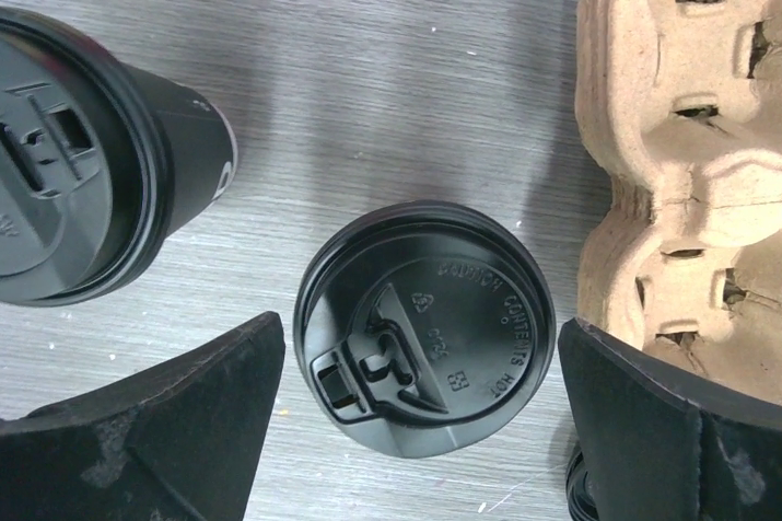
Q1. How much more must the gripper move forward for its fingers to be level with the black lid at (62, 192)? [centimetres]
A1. 2.1cm.

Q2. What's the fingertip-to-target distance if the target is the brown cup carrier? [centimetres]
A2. 17.6cm.

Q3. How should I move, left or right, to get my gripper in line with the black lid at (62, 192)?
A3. Left.

